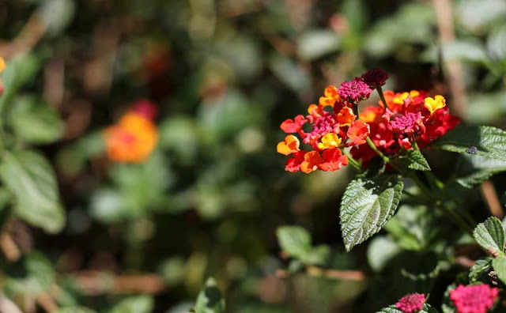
estimated depth of the pink floret at pixel column 354, row 90:
9.9 inches
